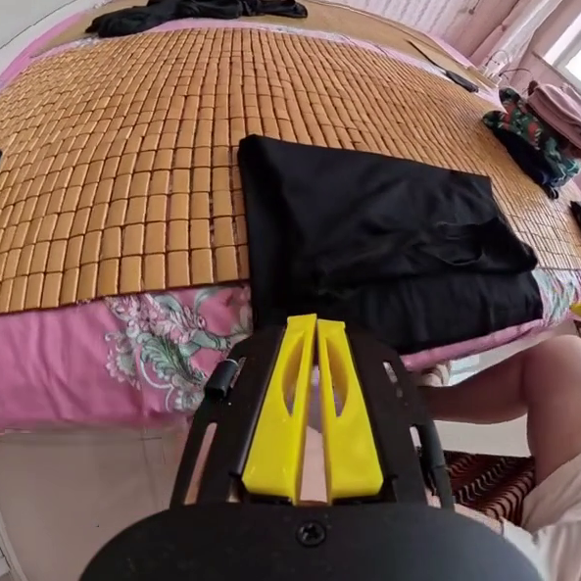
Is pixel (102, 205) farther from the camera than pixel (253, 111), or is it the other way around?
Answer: Pixel (253, 111)
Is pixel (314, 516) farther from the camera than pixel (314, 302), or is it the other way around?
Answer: Pixel (314, 302)
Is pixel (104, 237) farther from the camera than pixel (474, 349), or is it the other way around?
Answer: Pixel (474, 349)
